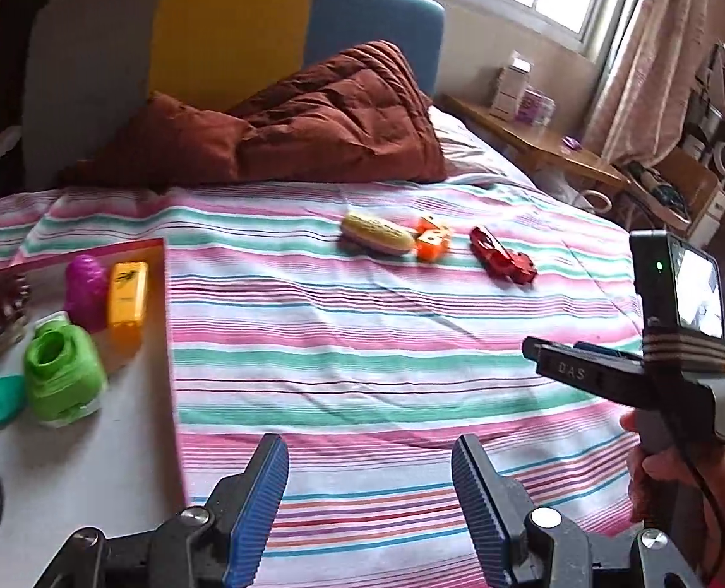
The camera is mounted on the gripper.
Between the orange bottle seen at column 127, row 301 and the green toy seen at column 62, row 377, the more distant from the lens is the orange bottle.
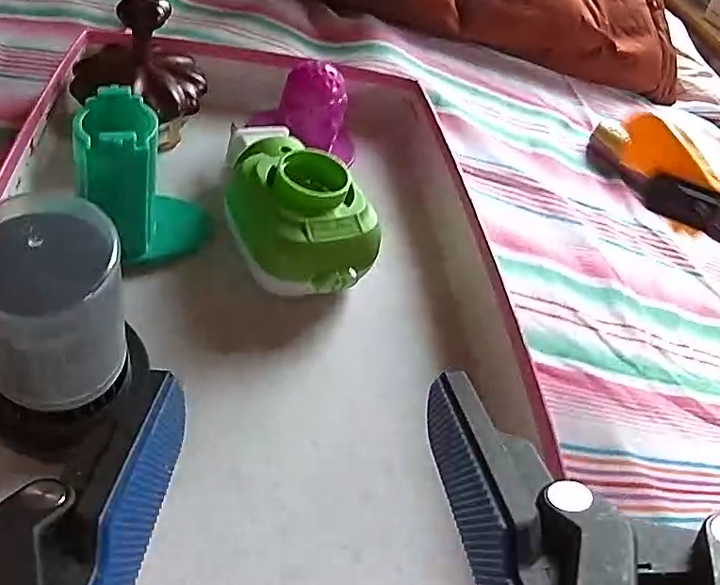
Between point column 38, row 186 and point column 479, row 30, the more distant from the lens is point column 479, row 30.
